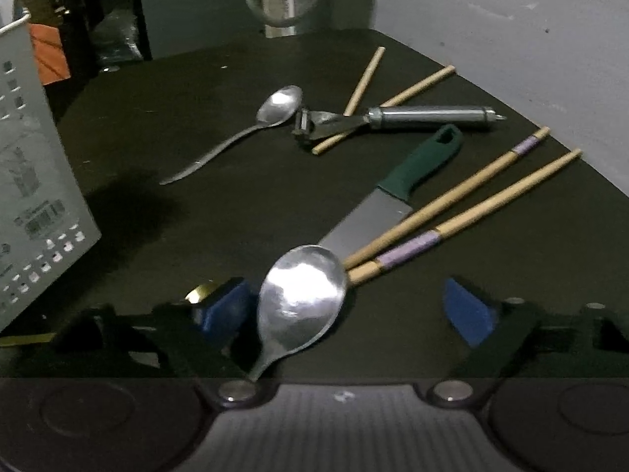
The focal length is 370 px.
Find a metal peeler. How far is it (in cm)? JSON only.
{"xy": [401, 119], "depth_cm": 27.8}
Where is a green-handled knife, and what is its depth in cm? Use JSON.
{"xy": [391, 192], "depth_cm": 21.5}
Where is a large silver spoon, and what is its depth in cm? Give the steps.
Location: (301, 296)
Opposite edges: (258, 299), (326, 333)
Apparent size = √((326 - 258)² + (333 - 299)²) = 76 px
Actual size ≈ 3.2 cm
Depth = focal length · actual size / apparent size = 370 · 3.2 / 76 = 15.6 cm
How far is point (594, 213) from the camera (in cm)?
20.3
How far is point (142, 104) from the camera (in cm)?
36.1
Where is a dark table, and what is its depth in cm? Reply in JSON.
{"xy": [565, 271], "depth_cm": 16.9}
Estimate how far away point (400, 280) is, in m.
0.17
